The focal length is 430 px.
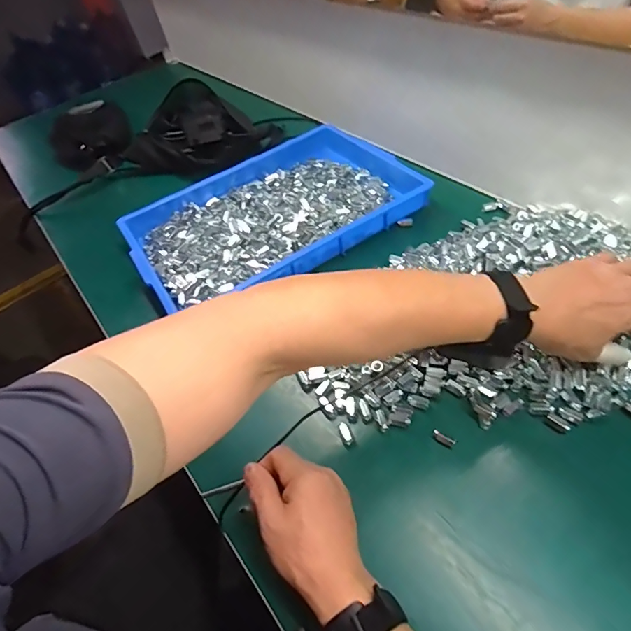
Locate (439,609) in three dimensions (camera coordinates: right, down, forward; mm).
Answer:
(99, 234, 340)

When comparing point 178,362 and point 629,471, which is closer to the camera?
point 178,362

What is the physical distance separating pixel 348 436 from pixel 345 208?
36.5 centimetres

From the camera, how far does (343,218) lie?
65.1 centimetres

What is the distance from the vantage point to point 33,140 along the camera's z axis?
104.0 cm

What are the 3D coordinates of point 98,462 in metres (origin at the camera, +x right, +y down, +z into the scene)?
(-0.112, 0.075, 0.222)

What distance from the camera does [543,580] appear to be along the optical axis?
1.128 ft

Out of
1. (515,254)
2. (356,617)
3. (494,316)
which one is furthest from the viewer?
(515,254)

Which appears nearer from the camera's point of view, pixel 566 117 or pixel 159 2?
pixel 566 117

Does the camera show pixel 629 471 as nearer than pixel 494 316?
No

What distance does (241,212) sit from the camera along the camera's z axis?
66.8 centimetres

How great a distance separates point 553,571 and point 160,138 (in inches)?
35.98

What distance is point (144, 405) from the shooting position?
0.828 ft

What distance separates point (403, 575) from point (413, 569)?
0.40 inches

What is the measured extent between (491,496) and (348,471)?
0.134 m

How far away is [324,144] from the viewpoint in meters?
0.798

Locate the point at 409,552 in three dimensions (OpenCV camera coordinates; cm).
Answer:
(8.2, 20.7, 37.3)

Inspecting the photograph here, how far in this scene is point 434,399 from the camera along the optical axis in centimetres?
45.4

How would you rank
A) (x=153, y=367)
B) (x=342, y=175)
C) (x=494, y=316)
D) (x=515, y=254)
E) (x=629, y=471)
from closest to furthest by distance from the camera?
(x=153, y=367), (x=494, y=316), (x=629, y=471), (x=515, y=254), (x=342, y=175)

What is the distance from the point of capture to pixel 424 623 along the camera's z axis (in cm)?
33.4

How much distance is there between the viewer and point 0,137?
105.9cm

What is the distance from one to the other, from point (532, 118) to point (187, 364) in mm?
542
